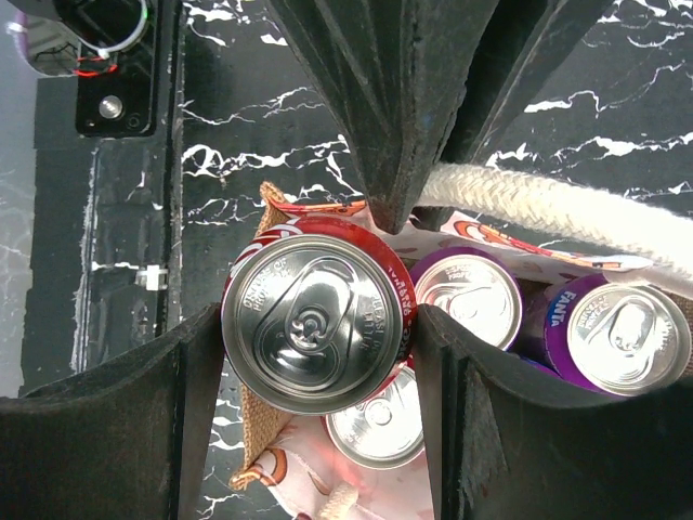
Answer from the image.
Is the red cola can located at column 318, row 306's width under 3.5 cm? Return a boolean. false
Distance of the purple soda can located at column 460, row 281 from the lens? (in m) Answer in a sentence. Looking through the camera, the purple soda can located at column 460, row 281 is about 0.209 m away.
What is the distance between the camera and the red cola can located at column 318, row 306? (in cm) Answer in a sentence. In this image, the depth of the red cola can located at column 318, row 306 is roughly 12.6 cm.
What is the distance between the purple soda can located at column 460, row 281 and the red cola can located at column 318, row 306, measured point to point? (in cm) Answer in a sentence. The segment joining the purple soda can located at column 460, row 281 and the red cola can located at column 318, row 306 has a length of 10.5 cm.
